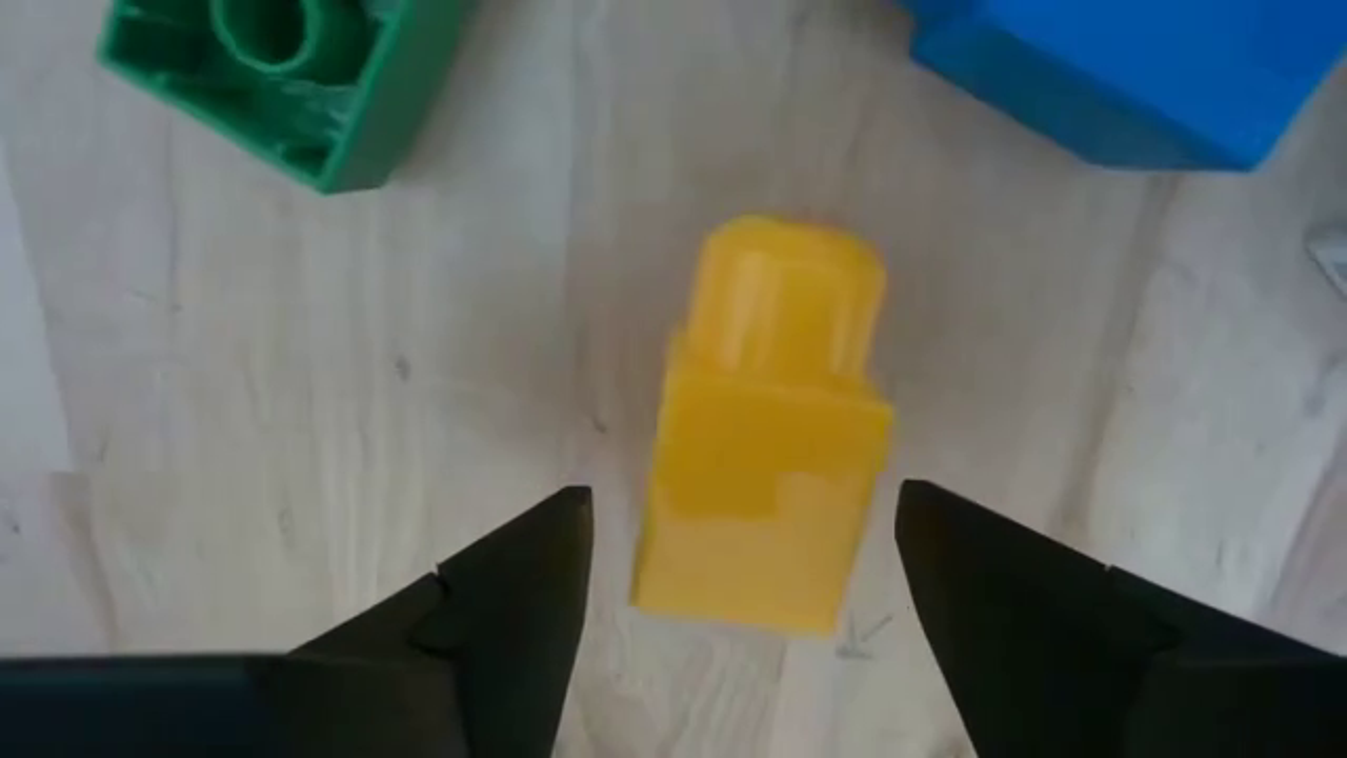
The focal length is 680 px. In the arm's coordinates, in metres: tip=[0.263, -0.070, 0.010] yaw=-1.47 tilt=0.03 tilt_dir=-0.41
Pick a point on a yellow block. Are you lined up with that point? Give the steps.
Yellow block: pixel (765, 432)
Where the gripper would land: (742, 505)
Error right in the picture ≈ 0.001 m
Error up in the picture ≈ 0.019 m
Picture right, in the arm's axes = (cos(yaw), sin(yaw)) = (cos(-1.47), sin(-1.47)) = (0.101, -0.995)
Picture up, in the arm's axes = (-sin(yaw), cos(yaw)) = (0.995, 0.101)
Move = error right · picture right + error up · picture up = 0.001 · (0.101, -0.995) + 0.019 · (0.995, 0.101) = (0.019, 0.001) m
Target = tip + move = (0.263, -0.070) + (0.019, 0.001) = (0.282, -0.069) m
Distance to move = √(0.019² + 0.001²) = 0.019 m
Lined up (within 0.02 m)? 0.019 < 0.02, so yes
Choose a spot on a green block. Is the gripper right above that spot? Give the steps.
Green block: pixel (285, 74)
Where the gripper would land: (742, 505)
Error right in the picture ≈ -0.061 m
Error up in the picture ≈ 0.063 m
Picture right, in the arm's axes = (cos(yaw), sin(yaw)) = (cos(-1.47), sin(-1.47)) = (0.101, -0.995)
Picture up, in the arm's axes = (-sin(yaw), cos(yaw)) = (0.995, 0.101)
Move = error right · picture right + error up · picture up = -0.061 · (0.101, -0.995) + 0.063 · (0.995, 0.101) = (0.057, 0.067) m
Target = tip + move = (0.263, -0.070) + (0.057, 0.067) = (0.320, -0.003) m
Distance to move = √(0.057² + 0.067²) = 0.088 m
Lined up (within 0.02 m)? 0.088 ≥ 0.02, so no
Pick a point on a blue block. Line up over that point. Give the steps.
Blue block: pixel (1116, 74)
Where the gripper would land: (742, 505)
Error right in the picture ≈ 0.039 m
Error up in the picture ≈ 0.061 m
Picture right, in the arm's axes = (cos(yaw), sin(yaw)) = (cos(-1.47), sin(-1.47)) = (0.101, -0.995)
Picture up, in the arm's axes = (-sin(yaw), cos(yaw)) = (0.995, 0.101)
Move = error right · picture right + error up · picture up = 0.039 · (0.101, -0.995) + 0.061 · (0.995, 0.101) = (0.065, -0.033) m
Target = tip + move = (0.263, -0.070) + (0.065, -0.033) = (0.328, -0.103) m
Distance to move = √(0.065² + (-0.033)²) = 0.073 m
Already lined up (within 0.02 m)? 0.073 ≥ 0.02, so no
